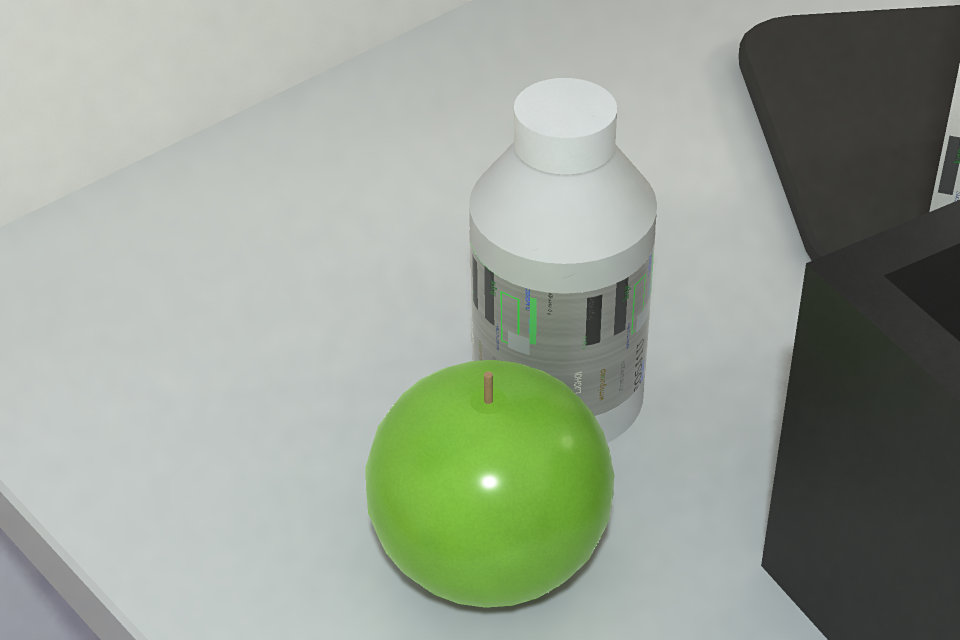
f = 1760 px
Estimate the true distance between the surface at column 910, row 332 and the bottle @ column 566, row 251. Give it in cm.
Best guess: 11.7 cm.
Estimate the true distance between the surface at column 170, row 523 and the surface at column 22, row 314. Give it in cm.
Best guess: 11.8 cm.
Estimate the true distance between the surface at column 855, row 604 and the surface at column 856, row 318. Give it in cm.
Best guess: 9.5 cm.
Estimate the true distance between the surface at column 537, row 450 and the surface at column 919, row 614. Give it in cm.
Best guess: 11.0 cm.
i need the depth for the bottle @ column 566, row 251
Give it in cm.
The bottle @ column 566, row 251 sits about 51.2 cm away.
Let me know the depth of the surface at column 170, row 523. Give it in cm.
Somewhere near 54.6 cm.
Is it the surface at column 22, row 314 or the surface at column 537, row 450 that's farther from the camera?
The surface at column 22, row 314 is further away.
